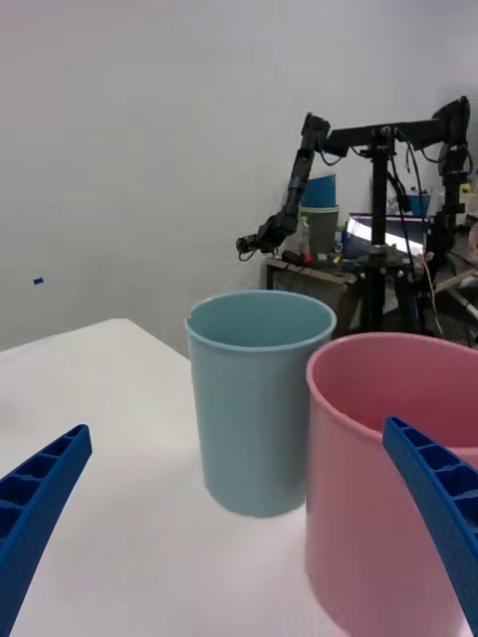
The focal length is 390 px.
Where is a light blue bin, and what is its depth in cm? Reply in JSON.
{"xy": [256, 418], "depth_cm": 39.2}
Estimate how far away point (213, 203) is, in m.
1.718
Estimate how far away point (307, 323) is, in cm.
47.1
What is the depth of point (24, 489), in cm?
11.3
